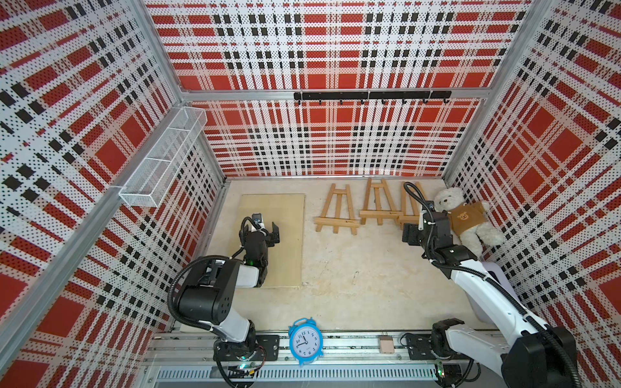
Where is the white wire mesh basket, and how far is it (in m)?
(148, 181), 0.707 m
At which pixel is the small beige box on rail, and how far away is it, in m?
(386, 342), 0.748 m
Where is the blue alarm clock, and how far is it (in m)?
(306, 336), 0.750 m
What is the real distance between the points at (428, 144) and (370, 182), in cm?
32.6
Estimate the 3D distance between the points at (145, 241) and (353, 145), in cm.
90.3
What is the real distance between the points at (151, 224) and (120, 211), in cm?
12.2
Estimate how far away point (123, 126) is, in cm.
66.3
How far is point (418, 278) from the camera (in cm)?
90.3
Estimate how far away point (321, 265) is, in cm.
93.2
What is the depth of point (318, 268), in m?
0.928
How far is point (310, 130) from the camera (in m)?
1.070
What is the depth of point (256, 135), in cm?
108.5
